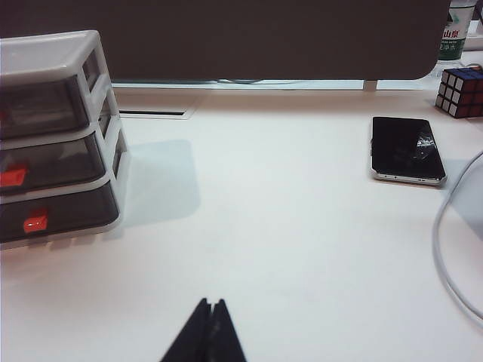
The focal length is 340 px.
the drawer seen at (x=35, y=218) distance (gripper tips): 276mm
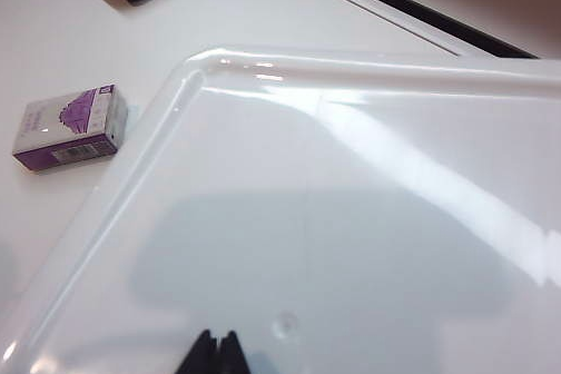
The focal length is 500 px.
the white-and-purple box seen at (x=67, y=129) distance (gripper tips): 323mm
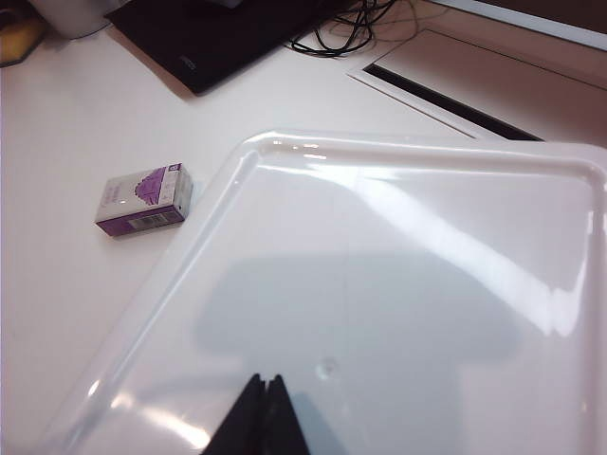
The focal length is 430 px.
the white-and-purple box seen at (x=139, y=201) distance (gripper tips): 323mm
